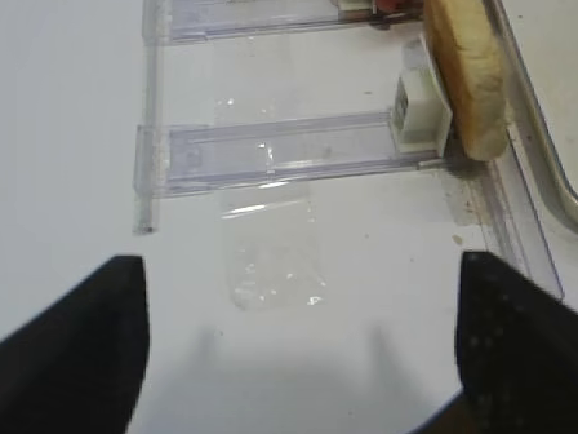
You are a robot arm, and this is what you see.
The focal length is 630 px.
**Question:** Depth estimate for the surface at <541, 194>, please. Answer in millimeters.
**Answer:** 301 millimeters.

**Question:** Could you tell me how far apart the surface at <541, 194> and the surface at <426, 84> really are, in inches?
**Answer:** 3.1 inches.

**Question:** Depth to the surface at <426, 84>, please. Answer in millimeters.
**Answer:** 281 millimeters.

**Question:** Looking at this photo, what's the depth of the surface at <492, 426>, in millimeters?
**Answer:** 108 millimeters.

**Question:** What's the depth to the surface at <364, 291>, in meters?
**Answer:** 0.283 meters.

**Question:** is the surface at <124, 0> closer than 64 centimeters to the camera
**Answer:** Yes.

